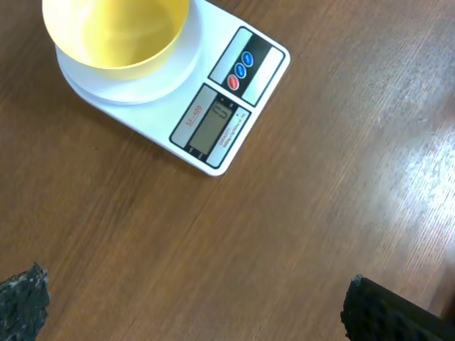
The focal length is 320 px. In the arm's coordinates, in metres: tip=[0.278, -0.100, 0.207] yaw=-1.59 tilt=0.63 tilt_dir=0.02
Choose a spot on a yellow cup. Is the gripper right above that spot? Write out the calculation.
Yellow cup: at (116, 35)
Spot straight below the gripper: (205, 252)
Error right in the image ≈ -0.086 m
Error up in the image ≈ 0.201 m
Image right, in the arm's axes = (cos(yaw), sin(yaw)) = (cos(-1.59), sin(-1.59)) = (-0.019, -1.000)
Image up, in the arm's axes = (-sin(yaw), cos(yaw)) = (1.000, -0.019)
Move = error right * image right + error up * image up = -0.086 * (-0.019, -1.000) + 0.201 * (1.000, -0.019) = (0.203, 0.082) m
Goal = tip + move = (0.278, -0.100) + (0.203, 0.082) = (0.481, -0.018) m
Length of the move = sqrt(0.203^2 + 0.082^2) = 0.219 m
Lined up (within 0.02 m)? 0.219 >= 0.02, so no
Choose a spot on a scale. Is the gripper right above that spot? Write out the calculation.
Scale: at (193, 105)
Spot straight below the gripper: (205, 252)
Error right in the image ≈ -0.013 m
Error up in the image ≈ 0.141 m
Image right, in the arm's axes = (cos(yaw), sin(yaw)) = (cos(-1.59), sin(-1.59)) = (-0.019, -1.000)
Image up, in the arm's axes = (-sin(yaw), cos(yaw)) = (1.000, -0.019)
Move = error right * image right + error up * image up = -0.013 * (-0.019, -1.000) + 0.141 * (1.000, -0.019) = (0.141, 0.010) m
Goal = tip + move = (0.278, -0.100) + (0.141, 0.010) = (0.419, -0.090) m
Length of the move = sqrt(0.141^2 + 0.010^2) = 0.141 m
Lined up (within 0.02 m)? 0.141 >= 0.02, so no
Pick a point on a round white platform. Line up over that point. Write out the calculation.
Round white platform: at (139, 90)
Spot straight below the gripper: (205, 252)
Error right in the image ≈ -0.062 m
Error up in the image ≈ 0.149 m
Image right, in the arm's axes = (cos(yaw), sin(yaw)) = (cos(-1.59), sin(-1.59)) = (-0.019, -1.000)
Image up, in the arm's axes = (-sin(yaw), cos(yaw)) = (1.000, -0.019)
Move = error right * image right + error up * image up = -0.062 * (-0.019, -1.000) + 0.149 * (1.000, -0.019) = (0.150, 0.059) m
Goal = tip + move = (0.278, -0.100) + (0.150, 0.059) = (0.428, -0.041) m
Length of the move = sqrt(0.150^2 + 0.059^2) = 0.161 m
Already lined up (within 0.02 m)? 0.161 >= 0.02, so no
